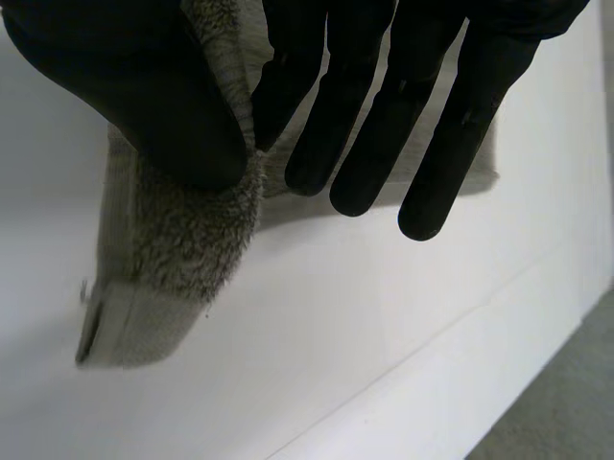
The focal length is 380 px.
1. Given the point at <398, 295> and the point at <26, 379>, return the one farther from the camera.
The point at <398, 295>.
2. Depth order question: does the point at <355, 341> come after the point at <26, 100> going away from the camera? (yes/no)
Yes.
3. Distance from camera: which is greater, the point at <38, 427> or the point at <577, 402>?
The point at <577, 402>.
4. What distance separates the point at <306, 279> from the camera? I need it in millimetres.
221 mm.
5. How far would I have to move to get from the point at <355, 341> to the point at <26, 379> in a straight line? I need it in millimetres.
176 mm.
